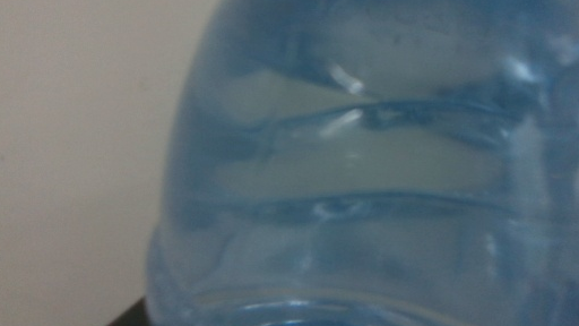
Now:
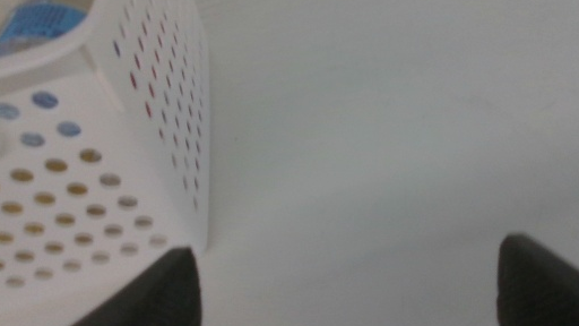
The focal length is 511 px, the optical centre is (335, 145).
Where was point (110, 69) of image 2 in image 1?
out of view
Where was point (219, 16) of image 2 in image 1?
out of view
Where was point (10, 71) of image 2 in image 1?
out of view
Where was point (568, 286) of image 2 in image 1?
on the gripper
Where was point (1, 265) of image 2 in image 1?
out of view
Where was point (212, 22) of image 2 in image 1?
out of view
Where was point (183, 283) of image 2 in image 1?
on the gripper
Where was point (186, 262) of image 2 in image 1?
on the gripper
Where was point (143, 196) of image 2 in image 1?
out of view
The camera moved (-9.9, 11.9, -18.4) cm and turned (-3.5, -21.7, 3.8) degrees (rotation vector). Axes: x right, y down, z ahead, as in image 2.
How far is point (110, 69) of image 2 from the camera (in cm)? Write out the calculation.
Same point in image 1: out of view, so can't triangulate
Depth by eye ≈ 20.3 cm
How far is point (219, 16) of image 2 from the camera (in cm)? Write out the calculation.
Same point in image 1: out of view, so can't triangulate
Depth by eye ≈ 51.7 cm
